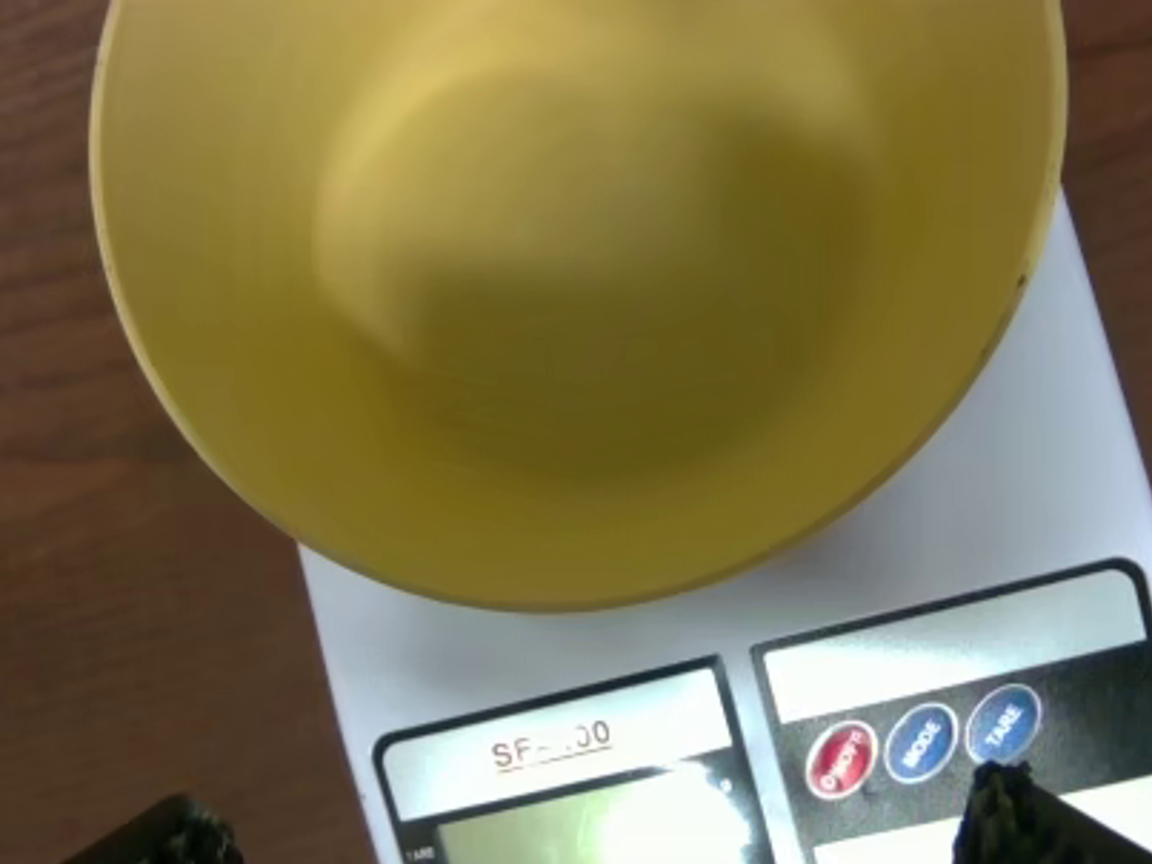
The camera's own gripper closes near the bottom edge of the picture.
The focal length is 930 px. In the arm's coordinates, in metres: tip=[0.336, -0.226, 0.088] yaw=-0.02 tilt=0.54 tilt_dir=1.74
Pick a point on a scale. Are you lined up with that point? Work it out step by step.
Scale: at (1101, 573)
Where the gripper would land: (635, 731)
Gap right in the image ≈ 0.081 m
Gap up in the image ≈ 0.029 m
Image right, in the arm's axes = (cos(yaw), sin(yaw)) = (cos(-0.02), sin(-0.02)) = (1.000, -0.020)
Image up, in the arm's axes = (-sin(yaw), cos(yaw)) = (0.020, 1.000)
Move = gap right × image right + gap up × image up = 0.081 × (1.000, -0.020) + 0.029 × (0.020, 1.000) = (0.082, 0.027) m
New position = tip + move = (0.336, -0.226) + (0.082, 0.027) = (0.418, -0.199) m
Length of the move = √(0.082² + 0.027²) = 0.086 m
Lined up (within 0.02 m)? 0.086 ≥ 0.02, so no
